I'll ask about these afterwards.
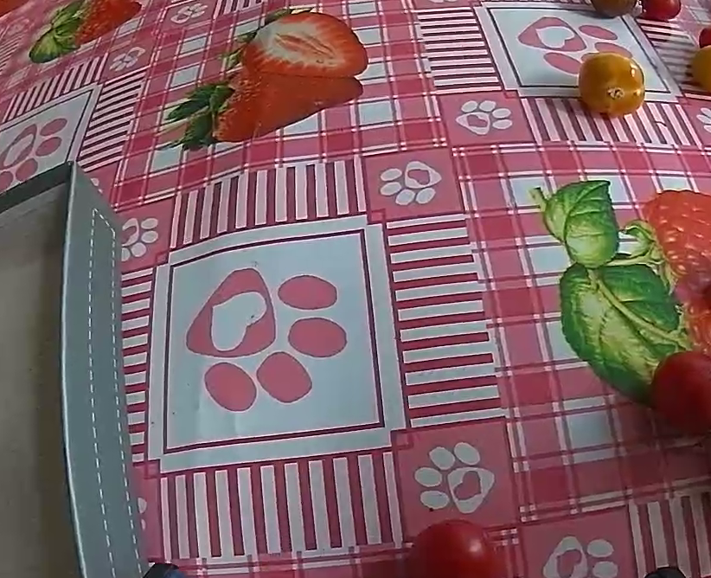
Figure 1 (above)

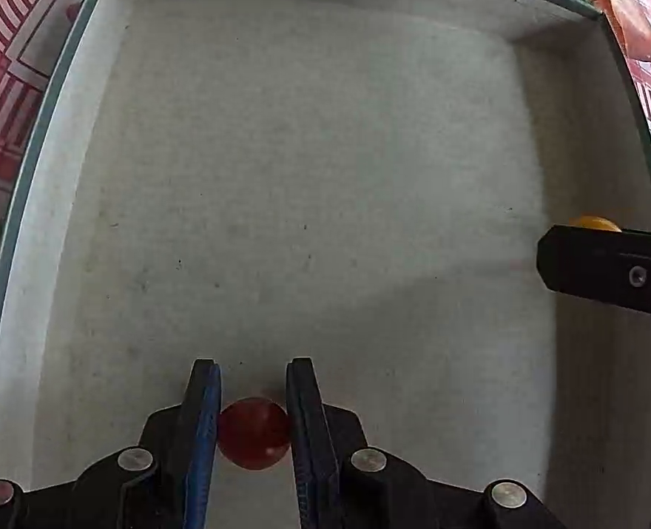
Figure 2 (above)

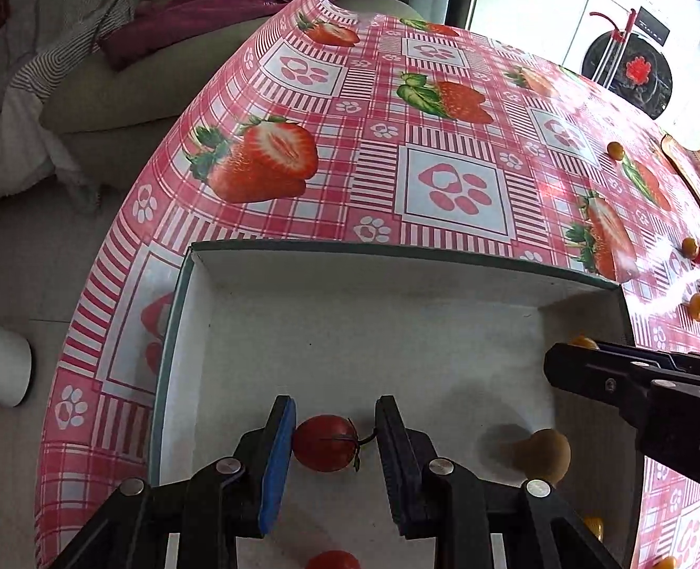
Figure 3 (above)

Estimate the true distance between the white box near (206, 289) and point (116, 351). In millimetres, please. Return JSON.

{"result_mm": 50}

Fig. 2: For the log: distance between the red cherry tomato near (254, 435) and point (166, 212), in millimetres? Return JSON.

{"result_mm": 75}

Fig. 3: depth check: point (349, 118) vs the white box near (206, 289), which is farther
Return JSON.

{"result": "point (349, 118)"}

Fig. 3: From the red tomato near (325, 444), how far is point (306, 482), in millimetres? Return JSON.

{"result_mm": 28}

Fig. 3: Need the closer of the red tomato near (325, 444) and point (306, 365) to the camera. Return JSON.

{"result": "red tomato near (325, 444)"}

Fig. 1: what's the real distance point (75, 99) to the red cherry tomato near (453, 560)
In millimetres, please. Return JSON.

{"result_mm": 262}

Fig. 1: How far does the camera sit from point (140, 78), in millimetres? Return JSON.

{"result_mm": 227}

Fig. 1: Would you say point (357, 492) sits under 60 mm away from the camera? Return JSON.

{"result": false}

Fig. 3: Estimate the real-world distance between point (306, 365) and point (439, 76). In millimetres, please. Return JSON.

{"result_mm": 298}

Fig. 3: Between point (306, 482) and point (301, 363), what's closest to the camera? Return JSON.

{"result": "point (306, 482)"}

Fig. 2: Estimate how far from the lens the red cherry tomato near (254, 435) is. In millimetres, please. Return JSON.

{"result_mm": 115}

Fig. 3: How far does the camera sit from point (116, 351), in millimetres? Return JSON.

{"result_mm": 110}

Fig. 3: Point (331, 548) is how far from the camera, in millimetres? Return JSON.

{"result_mm": 97}

